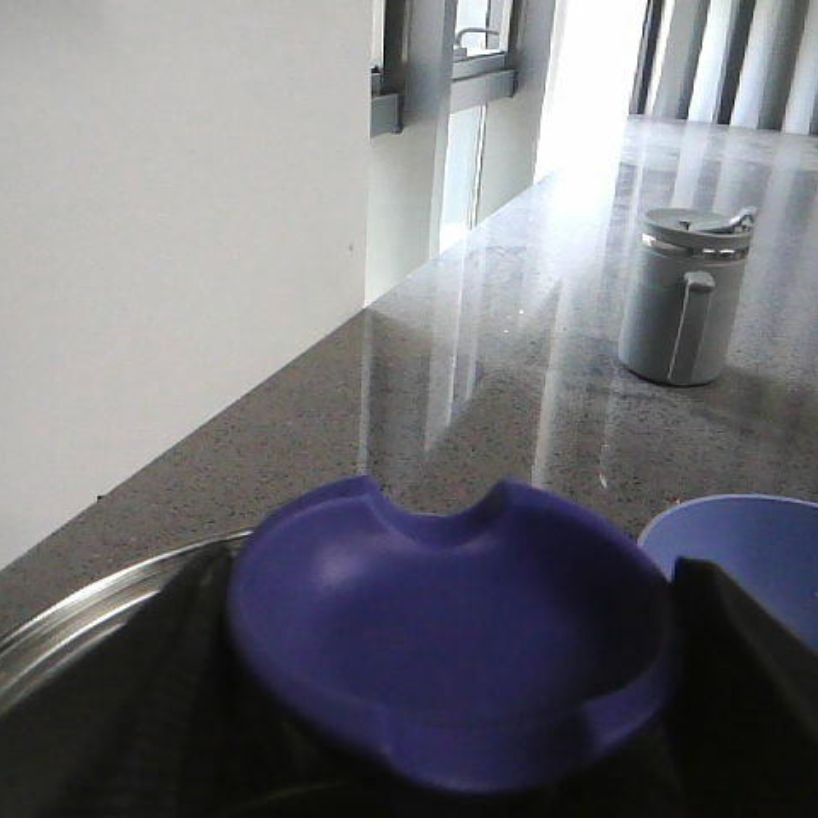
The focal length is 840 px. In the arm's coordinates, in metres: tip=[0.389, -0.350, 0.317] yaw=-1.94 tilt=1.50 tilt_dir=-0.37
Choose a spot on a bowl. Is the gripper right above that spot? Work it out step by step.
Bowl: pixel (483, 648)
Spot straight below the gripper: (456, 613)
Offset right in the picture ≈ 0.003 m
Offset up in the picture ≈ -0.013 m
Picture right, in the arm's axes = (cos(yaw), sin(yaw)) = (cos(-1.94), sin(-1.94)) = (-0.361, -0.933)
Picture up, in the arm's axes = (-sin(yaw), cos(yaw)) = (0.933, -0.361)
Move = offset right × picture right + offset up × picture up = 0.003 × (-0.361, -0.933) + (-0.013) × (0.933, -0.361) = (-0.013, 0.002) m
Goal = tip + move = (0.389, -0.350) + (-0.013, 0.002) = (0.376, -0.348) m
Distance to move = √((-0.013)² + 0.002²) = 0.013 m
Lined up (within 0.02 m)? 0.013 < 0.02, so yes
